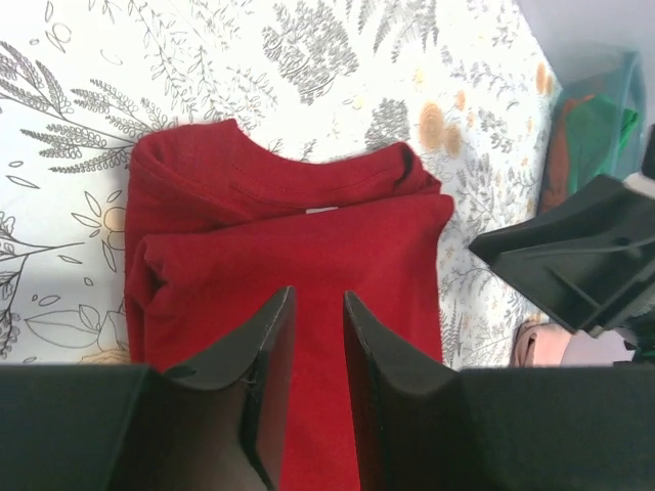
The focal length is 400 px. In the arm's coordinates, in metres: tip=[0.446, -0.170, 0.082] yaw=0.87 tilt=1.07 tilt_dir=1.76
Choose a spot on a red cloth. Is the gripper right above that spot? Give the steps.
Red cloth: pixel (221, 234)
Where the gripper would land: (233, 279)
Gap right in the image ~ -0.004 m
Gap up in the image ~ 0.020 m
Image right, in the arm's axes = (cos(yaw), sin(yaw)) = (cos(0.87), sin(0.87)) = (0.645, 0.764)
Image up, in the arm's axes = (-sin(yaw), cos(yaw)) = (-0.764, 0.645)
Move = gap right * image right + gap up * image up = -0.004 * (0.645, 0.764) + 0.020 * (-0.764, 0.645) = (-0.018, 0.010) m
Goal = tip + move = (0.446, -0.170) + (-0.018, 0.010) = (0.428, -0.160) m
Length of the move = sqrt((-0.018)**2 + 0.010**2) = 0.021 m
Lined up (within 0.02 m)? 0.021 >= 0.02, so no
